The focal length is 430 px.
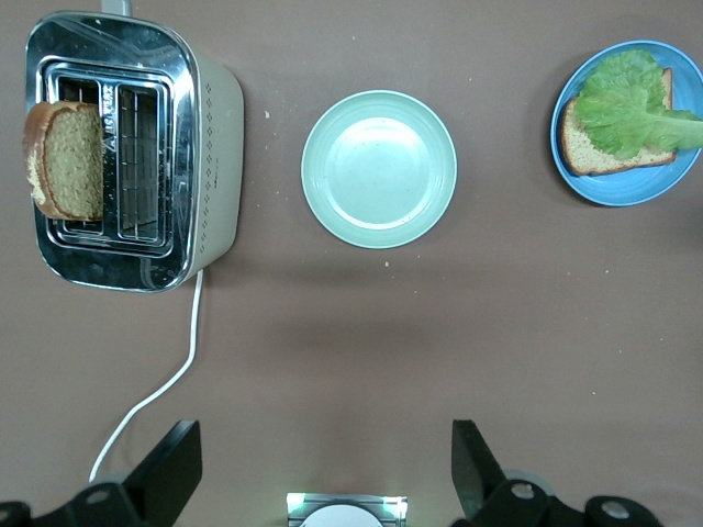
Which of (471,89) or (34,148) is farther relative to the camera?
(471,89)

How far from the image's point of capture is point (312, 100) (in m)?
0.547

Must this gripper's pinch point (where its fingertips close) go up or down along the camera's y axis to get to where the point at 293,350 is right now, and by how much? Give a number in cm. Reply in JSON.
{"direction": "down", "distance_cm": 6.0}

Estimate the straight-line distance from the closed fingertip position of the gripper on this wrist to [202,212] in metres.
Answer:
0.319

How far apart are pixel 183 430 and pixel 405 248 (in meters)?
0.479

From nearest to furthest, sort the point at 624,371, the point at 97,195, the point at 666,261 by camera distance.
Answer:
the point at 97,195, the point at 666,261, the point at 624,371

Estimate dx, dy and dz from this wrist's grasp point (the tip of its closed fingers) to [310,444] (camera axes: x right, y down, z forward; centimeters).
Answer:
(-6.1, 21.6, 50.5)

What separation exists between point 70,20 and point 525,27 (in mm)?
493

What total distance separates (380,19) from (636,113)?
33.2cm

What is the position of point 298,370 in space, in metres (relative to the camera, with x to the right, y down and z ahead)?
(-0.085, 0.154, 0.639)

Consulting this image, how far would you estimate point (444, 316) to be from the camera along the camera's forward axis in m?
0.618

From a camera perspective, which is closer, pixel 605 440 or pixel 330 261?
pixel 330 261

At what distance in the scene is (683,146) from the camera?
0.515 metres

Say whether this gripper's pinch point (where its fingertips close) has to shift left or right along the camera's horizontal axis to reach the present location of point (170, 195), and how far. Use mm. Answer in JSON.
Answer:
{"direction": "left", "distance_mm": 161}

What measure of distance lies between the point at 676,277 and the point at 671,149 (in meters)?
0.189

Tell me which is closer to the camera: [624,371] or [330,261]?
[330,261]

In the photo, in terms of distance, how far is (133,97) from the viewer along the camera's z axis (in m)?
0.396

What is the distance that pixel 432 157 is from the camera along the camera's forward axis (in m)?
0.554

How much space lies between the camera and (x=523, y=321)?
61.9 cm

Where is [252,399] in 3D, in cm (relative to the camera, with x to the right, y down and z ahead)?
(-15.8, 20.1, 65.0)

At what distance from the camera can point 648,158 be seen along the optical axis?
54.3cm

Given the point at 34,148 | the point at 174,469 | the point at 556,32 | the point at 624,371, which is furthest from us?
the point at 624,371

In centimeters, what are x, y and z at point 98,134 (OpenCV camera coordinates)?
(-24.1, -12.5, 39.6)

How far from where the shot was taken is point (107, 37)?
14.18 inches

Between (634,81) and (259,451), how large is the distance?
73.1cm

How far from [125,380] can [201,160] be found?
1.366 ft

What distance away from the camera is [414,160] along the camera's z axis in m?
0.558
